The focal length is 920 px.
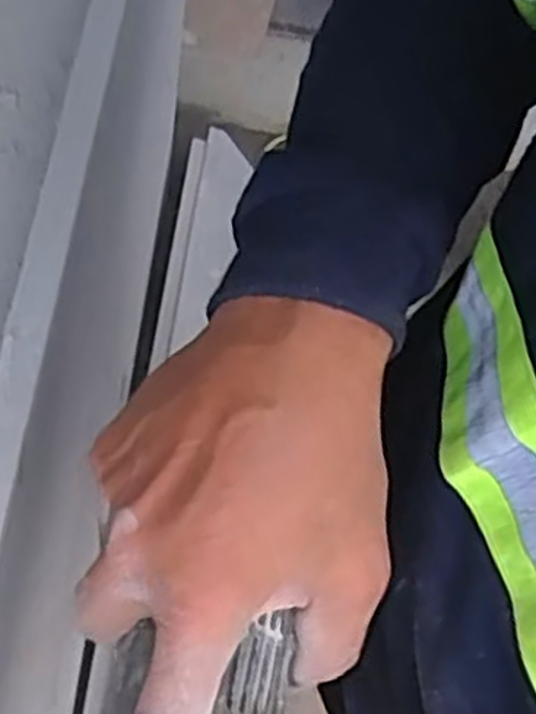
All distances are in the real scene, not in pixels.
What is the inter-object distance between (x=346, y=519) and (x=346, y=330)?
0.185 ft

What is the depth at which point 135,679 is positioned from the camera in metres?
0.292

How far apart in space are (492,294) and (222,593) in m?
0.126

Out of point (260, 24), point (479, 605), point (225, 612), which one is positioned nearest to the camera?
point (225, 612)

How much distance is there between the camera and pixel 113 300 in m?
1.546

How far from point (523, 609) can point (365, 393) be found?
8.0cm

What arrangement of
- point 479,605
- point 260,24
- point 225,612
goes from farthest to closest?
point 260,24
point 479,605
point 225,612

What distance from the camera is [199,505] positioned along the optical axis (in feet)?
0.893

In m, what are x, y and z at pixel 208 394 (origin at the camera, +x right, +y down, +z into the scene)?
(-0.019, 0.011, 0.290)

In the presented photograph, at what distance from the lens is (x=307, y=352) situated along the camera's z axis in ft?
0.938

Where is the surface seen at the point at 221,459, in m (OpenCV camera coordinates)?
(-0.014, 0.029, 0.276)

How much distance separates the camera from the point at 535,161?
288 millimetres

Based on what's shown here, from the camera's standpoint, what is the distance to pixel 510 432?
291 mm

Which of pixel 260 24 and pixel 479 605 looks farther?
pixel 260 24

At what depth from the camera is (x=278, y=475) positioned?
278mm

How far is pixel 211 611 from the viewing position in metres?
0.265

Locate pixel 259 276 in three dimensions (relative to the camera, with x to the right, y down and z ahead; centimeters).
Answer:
(-0.3, -2.7, 29.9)

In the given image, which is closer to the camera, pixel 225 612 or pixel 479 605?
pixel 225 612

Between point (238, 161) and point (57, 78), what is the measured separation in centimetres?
103.5

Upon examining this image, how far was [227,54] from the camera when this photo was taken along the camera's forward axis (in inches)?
60.43

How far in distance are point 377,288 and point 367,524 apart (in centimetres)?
7.2

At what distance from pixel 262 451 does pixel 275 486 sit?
0.035 ft

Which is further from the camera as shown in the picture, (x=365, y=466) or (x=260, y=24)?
(x=260, y=24)
